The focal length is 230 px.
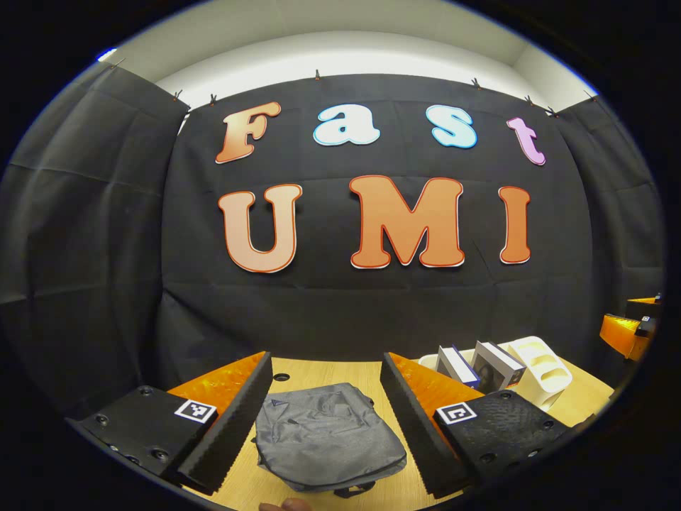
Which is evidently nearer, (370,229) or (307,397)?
(307,397)

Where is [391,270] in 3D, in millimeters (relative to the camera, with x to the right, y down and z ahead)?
(160, 51, 690)

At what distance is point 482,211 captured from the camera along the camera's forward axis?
25.34 inches

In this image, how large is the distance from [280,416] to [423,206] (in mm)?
773

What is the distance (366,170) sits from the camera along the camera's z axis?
0.66 m

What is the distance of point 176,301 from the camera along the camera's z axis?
74.5 cm

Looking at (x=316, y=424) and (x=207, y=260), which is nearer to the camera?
(x=316, y=424)

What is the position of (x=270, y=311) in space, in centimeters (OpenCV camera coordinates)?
(-24.0, 22.2, 73.4)

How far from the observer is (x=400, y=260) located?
2.234ft

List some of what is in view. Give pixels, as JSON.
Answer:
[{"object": "grey fabric schoolbag", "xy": [329, 433]}]

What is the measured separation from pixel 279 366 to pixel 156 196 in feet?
2.97

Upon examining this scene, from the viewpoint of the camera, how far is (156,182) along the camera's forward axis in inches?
25.43

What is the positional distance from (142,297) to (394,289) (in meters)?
0.94

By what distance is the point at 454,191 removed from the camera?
64.4cm

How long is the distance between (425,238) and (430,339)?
15.89 inches

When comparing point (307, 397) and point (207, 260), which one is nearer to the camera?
point (307, 397)

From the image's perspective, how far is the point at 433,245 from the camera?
671 millimetres

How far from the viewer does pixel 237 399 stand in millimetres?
74
